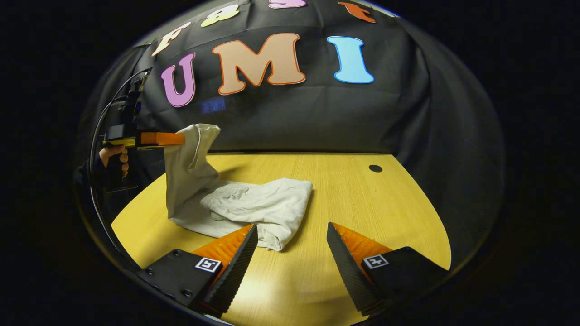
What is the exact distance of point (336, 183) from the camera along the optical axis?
42.7cm

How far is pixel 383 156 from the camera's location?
546 mm

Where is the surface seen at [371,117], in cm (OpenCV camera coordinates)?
(31.4, -21.6, 47.5)

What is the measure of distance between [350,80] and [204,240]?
2.344 feet

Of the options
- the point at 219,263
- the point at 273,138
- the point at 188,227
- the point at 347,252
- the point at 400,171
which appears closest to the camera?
the point at 219,263

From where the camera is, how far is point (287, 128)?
1.885ft

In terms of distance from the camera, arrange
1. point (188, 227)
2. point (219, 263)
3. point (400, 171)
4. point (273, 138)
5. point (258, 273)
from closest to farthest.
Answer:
1. point (219, 263)
2. point (258, 273)
3. point (188, 227)
4. point (400, 171)
5. point (273, 138)

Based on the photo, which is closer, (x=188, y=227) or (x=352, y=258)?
(x=352, y=258)

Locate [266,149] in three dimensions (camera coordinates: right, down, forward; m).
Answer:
(-0.114, -0.089, 0.660)

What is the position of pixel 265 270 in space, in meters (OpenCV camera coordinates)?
(-0.047, 0.221, 0.203)

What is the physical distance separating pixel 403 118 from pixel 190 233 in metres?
0.853

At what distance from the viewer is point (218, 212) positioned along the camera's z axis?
28.4 cm

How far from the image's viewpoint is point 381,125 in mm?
481

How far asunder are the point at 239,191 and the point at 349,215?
291 mm

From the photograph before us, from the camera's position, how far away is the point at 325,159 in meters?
0.571

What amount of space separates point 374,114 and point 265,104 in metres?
0.433

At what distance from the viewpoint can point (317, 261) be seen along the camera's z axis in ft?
0.705

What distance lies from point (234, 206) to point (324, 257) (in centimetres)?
22.4

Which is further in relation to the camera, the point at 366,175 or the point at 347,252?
the point at 366,175

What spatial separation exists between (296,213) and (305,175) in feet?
0.720

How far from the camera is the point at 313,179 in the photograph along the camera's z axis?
0.461m

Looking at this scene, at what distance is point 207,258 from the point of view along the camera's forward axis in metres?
0.066

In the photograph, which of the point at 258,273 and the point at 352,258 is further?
the point at 258,273
